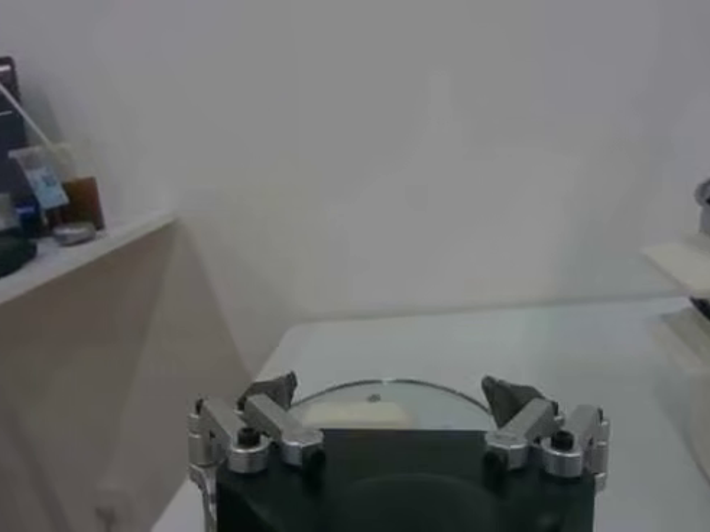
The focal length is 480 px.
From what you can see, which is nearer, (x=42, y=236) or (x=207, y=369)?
(x=42, y=236)

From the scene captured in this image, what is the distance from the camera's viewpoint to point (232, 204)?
2.494 feet

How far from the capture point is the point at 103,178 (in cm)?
79.9

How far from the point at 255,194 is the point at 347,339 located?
0.265 m

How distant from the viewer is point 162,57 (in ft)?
2.313

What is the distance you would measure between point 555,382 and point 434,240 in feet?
0.881

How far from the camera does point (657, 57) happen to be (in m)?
0.555

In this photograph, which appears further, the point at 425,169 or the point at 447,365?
the point at 425,169

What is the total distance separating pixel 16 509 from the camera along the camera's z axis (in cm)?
117.8

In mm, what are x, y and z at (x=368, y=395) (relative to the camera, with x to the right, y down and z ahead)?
(15, 150, 550)

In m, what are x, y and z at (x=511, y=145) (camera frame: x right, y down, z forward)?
(0.210, -0.162, 0.629)

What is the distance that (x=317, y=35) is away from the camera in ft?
2.107

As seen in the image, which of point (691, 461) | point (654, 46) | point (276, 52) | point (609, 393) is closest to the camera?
point (691, 461)

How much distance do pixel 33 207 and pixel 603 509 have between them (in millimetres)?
846

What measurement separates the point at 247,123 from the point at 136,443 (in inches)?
28.12

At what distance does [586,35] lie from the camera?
56.5cm

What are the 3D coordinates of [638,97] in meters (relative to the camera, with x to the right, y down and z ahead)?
(0.353, -0.209, 0.574)

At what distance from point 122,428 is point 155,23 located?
77.4 centimetres

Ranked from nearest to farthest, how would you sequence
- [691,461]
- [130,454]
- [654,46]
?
[691,461]
[654,46]
[130,454]

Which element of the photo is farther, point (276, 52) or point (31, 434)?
point (31, 434)

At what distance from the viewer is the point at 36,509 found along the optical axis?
45.69 inches

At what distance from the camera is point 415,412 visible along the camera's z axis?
1.665 ft

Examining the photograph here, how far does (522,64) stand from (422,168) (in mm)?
182
